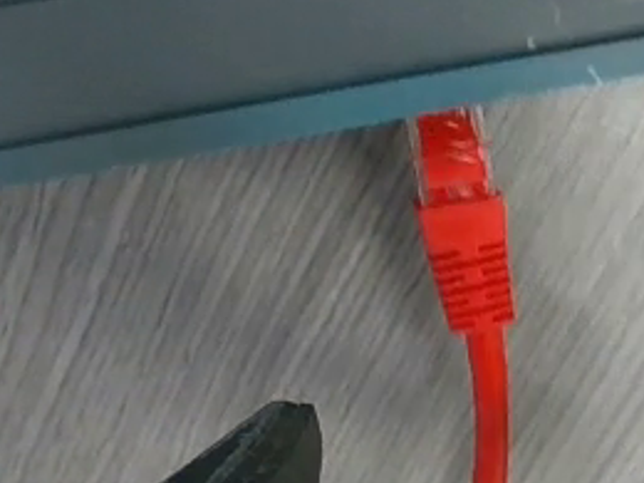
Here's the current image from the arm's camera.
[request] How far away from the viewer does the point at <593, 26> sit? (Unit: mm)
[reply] 116 millimeters
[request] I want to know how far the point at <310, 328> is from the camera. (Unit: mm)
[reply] 174 millimeters
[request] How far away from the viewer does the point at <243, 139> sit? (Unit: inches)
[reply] 4.9 inches
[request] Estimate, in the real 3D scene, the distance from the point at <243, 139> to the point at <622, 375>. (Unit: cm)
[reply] 8.9 centimeters
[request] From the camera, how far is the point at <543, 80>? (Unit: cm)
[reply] 11.9 centimeters
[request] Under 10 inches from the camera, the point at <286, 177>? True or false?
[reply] true
